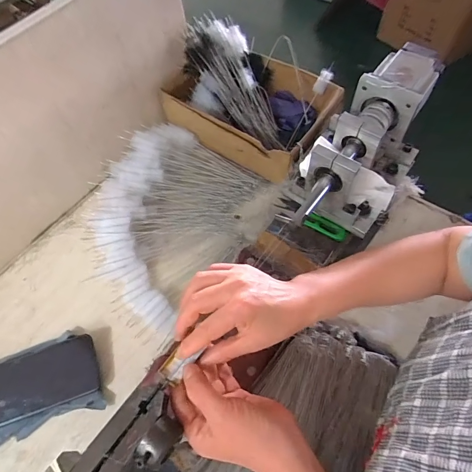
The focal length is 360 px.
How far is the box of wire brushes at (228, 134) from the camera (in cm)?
63.0
